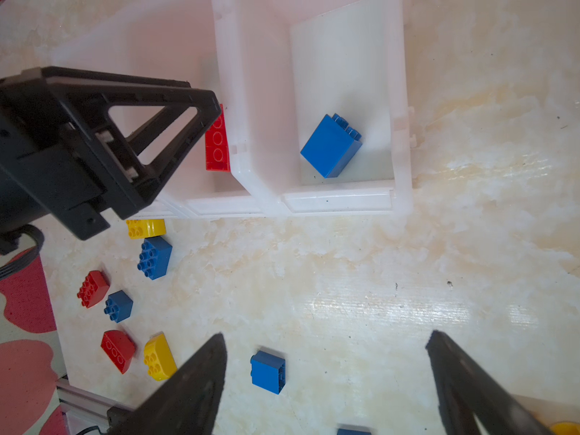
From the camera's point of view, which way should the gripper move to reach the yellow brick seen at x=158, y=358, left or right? left
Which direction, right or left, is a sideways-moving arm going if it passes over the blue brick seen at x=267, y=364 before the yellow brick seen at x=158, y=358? left
